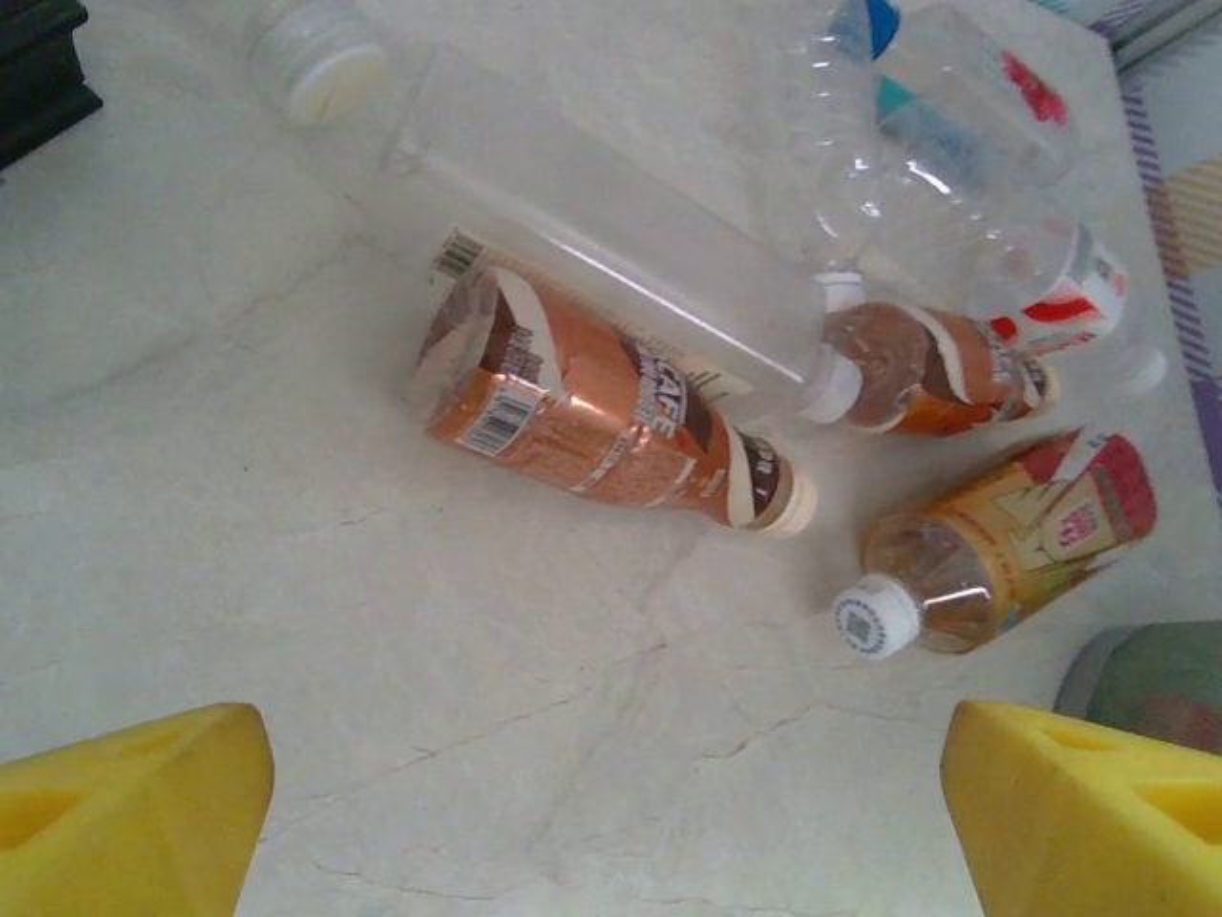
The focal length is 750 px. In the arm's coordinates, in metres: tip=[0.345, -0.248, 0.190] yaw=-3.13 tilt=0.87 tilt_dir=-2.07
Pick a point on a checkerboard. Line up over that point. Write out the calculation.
Checkerboard: at (35, 67)
Going straight down, the gripper lands at: (335, 706)
Error right in the picture ≈ -0.101 m
Error up in the picture ≈ 0.170 m
Picture right, in the arm's axes = (cos(yaw), sin(yaw)) = (cos(-3.13), sin(-3.13)) = (-1.000, -0.012)
Picture up, in the arm's axes = (-sin(yaw), cos(yaw)) = (0.012, -1.000)
Move = error right · picture right + error up · picture up = -0.101 · (-1.000, -0.012) + 0.170 · (0.012, -1.000) = (0.103, -0.169) m
New position = tip + move = (0.345, -0.248) + (0.103, -0.169) = (0.448, -0.417) m
Distance to move = √(0.103² + (-0.169)²) = 0.198 m
Lined up to begin with (within 0.02 m)? 0.198 ≥ 0.02, so no
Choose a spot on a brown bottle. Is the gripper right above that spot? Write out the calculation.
Brown bottle: at (611, 411)
Going straight down, the gripper lands at: (335, 706)
Error right in the picture ≈ 0.063 m
Error up in the picture ≈ 0.086 m
Picture right, in the arm's axes = (cos(yaw), sin(yaw)) = (cos(-3.13), sin(-3.13)) = (-1.000, -0.012)
Picture up, in the arm's axes = (-sin(yaw), cos(yaw)) = (0.012, -1.000)
Move = error right · picture right + error up · picture up = 0.063 · (-1.000, -0.012) + 0.086 · (0.012, -1.000) = (-0.062, -0.087) m
New position = tip + move = (0.345, -0.248) + (-0.062, -0.087) = (0.283, -0.335) m
Distance to move = √((-0.062)² + (-0.087)²) = 0.107 m
Lined up (within 0.02 m)? 0.107 ≥ 0.02, so no
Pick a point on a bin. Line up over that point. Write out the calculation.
Bin: at (1156, 679)
Going straight down, the gripper lands at: (335, 706)
Error right in the picture ≈ 0.391 m
Error up in the picture ≈ 0.002 m
Picture right, in the arm's axes = (cos(yaw), sin(yaw)) = (cos(-3.13), sin(-3.13)) = (-1.000, -0.012)
Picture up, in the arm's axes = (-sin(yaw), cos(yaw)) = (0.012, -1.000)
Move = error right · picture right + error up · picture up = 0.391 · (-1.000, -0.012) + 0.002 · (0.012, -1.000) = (-0.391, -0.007) m
New position = tip + move = (0.345, -0.248) + (-0.391, -0.007) = (-0.046, -0.255) m
Distance to move = √((-0.391)² + (-0.007)²) = 0.391 m
Lined up to begin with (within 0.02 m)? 0.391 ≥ 0.02, so no
